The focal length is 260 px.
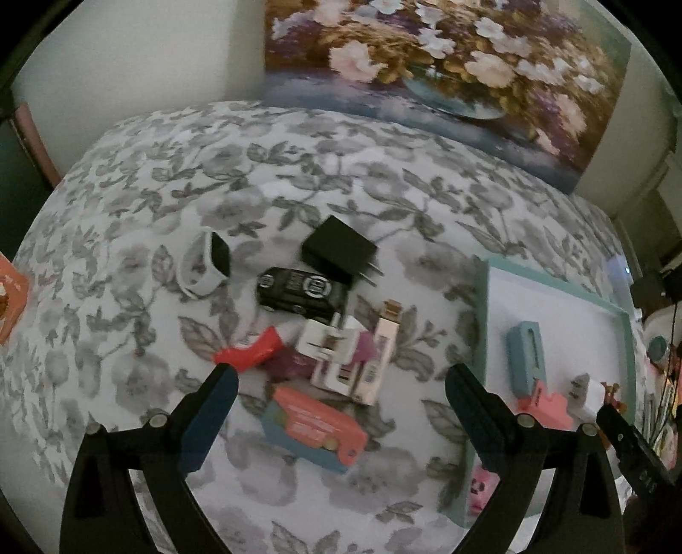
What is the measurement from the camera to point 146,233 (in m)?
0.228

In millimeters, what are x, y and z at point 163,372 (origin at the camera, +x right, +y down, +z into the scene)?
(-148, 67, 175)

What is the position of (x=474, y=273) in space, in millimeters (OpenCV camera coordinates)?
(132, -19, 232)

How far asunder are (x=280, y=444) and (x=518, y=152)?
502 millimetres

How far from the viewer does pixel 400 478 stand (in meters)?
0.155

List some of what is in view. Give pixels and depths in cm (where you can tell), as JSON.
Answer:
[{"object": "coral-and-blue case", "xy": [317, 425], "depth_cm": 15.1}, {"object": "floral bedspread", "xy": [298, 170], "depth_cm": 27.8}, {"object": "black toy car", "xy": [299, 291], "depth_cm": 18.7}, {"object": "white band", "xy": [202, 266]}, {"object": "white box", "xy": [341, 358], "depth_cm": 14.8}, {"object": "black charger", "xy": [339, 251], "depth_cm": 20.3}]

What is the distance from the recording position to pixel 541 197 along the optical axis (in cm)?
30.6

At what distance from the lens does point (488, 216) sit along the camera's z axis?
0.881ft

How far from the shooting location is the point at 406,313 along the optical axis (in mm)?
212

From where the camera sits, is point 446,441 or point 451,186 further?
point 451,186

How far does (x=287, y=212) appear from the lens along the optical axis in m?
0.247

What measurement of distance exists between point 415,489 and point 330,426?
0.293ft

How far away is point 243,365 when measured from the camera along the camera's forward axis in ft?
0.548

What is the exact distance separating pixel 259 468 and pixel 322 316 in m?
0.127

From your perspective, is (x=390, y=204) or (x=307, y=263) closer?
(x=307, y=263)

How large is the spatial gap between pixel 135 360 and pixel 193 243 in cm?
12.1

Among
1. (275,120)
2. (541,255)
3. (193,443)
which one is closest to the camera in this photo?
(193,443)

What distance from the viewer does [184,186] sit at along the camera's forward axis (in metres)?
0.265
